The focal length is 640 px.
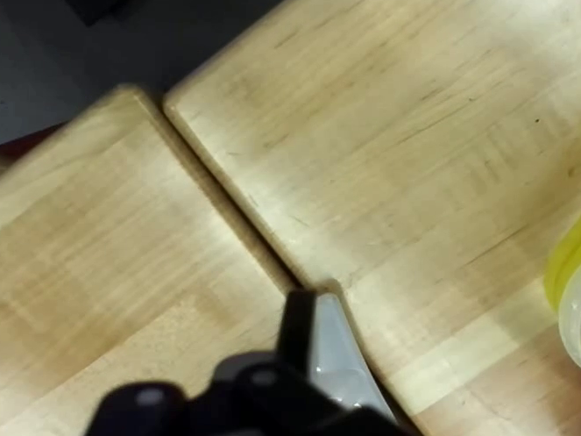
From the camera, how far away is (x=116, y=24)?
133.3 cm

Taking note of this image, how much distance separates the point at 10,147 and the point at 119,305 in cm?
47.2

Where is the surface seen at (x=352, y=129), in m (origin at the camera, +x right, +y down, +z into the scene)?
(0.030, -0.042, 0.306)

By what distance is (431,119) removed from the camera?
0.300 m

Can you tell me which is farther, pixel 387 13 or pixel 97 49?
pixel 97 49

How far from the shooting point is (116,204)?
32.9 cm

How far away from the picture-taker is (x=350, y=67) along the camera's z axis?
11.82 inches

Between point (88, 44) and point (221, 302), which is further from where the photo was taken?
point (88, 44)

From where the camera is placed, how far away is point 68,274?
33.9 centimetres

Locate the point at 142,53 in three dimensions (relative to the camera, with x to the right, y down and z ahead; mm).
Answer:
(-286, -324, 1342)

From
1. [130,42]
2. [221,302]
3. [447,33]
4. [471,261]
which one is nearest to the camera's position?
[447,33]

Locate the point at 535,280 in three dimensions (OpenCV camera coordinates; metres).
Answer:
(0.124, 0.031, 0.311)

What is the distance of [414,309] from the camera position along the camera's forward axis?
0.321 meters

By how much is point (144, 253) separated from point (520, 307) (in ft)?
0.629

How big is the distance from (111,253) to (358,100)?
5.66 inches

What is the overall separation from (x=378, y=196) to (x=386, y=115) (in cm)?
3.9

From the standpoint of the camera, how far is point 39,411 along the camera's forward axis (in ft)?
1.178

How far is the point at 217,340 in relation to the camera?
0.338 m

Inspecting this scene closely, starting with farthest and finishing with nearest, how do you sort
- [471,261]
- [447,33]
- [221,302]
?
1. [221,302]
2. [471,261]
3. [447,33]

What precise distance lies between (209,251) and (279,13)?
0.118 meters

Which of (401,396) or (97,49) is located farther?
(97,49)

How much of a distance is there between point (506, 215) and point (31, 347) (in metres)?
0.251

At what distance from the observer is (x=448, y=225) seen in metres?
0.310
